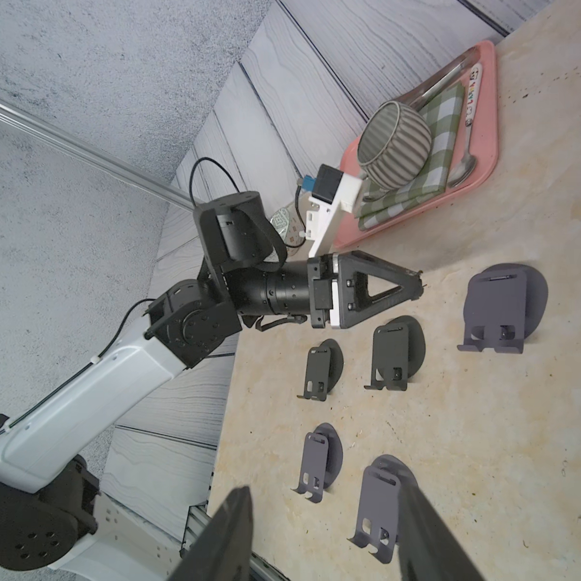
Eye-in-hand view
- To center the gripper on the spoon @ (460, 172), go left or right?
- The spoon @ (460, 172)? right.
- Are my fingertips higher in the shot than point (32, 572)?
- Yes.
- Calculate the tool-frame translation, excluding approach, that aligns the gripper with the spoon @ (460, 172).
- You'd move 17.0 cm to the right and 4.6 cm up.
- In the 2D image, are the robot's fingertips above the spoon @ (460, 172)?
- No.
